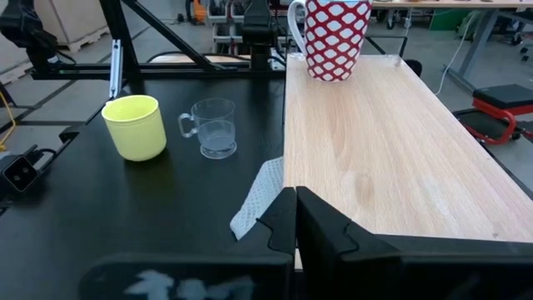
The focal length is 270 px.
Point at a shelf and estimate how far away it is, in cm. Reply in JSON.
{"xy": [376, 150], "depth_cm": 26.3}
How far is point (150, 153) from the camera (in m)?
0.464
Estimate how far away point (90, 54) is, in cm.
338.1
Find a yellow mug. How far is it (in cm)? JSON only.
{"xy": [136, 125], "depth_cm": 42.0}
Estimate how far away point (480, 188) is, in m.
0.221
